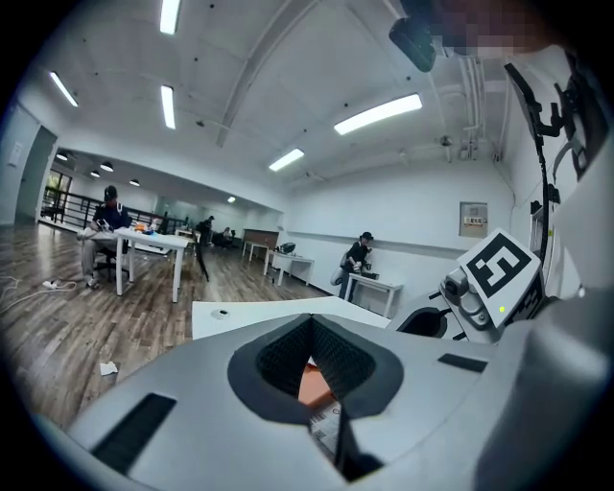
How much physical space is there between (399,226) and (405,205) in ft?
1.345

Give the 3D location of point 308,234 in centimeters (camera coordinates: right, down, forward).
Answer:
(-3.3, -26.2, 419.7)

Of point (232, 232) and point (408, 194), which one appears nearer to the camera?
point (408, 194)

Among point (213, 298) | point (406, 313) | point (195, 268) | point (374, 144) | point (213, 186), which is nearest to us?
point (406, 313)

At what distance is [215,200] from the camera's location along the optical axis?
15.676 ft

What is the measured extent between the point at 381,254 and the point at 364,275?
0.568 metres

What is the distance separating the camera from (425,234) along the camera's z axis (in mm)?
2033

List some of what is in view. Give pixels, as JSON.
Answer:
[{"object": "tray", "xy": [312, 385]}]

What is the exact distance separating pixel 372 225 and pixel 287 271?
3.066m

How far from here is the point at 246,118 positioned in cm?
235.1

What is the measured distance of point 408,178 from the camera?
91.07 inches

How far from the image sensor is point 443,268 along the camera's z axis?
179.3cm

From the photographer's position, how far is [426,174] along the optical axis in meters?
2.064

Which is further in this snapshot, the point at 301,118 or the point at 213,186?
the point at 213,186

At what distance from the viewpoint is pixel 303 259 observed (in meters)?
3.663

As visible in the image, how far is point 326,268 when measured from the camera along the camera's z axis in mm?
3530

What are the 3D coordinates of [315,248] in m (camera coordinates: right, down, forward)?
(0.151, 0.147, 3.923)

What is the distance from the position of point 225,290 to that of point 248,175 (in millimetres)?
3402
